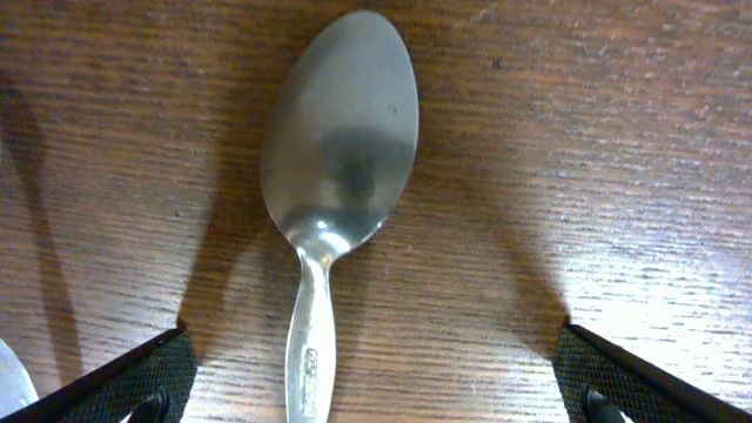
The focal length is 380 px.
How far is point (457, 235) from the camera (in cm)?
8.7
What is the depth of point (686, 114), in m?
0.077
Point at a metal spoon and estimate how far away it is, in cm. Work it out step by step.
Position in the image: (341, 141)
Opposite edges: (263, 194), (375, 232)
Size in the image = sqrt((375 - 263)^2 + (232 - 194)^2) = 118 px
True size: about 2.4 cm
Distance = focal length * true size / size in the image = 380 * 2.4 / 118 = 7.7 cm
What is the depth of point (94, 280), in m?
0.091
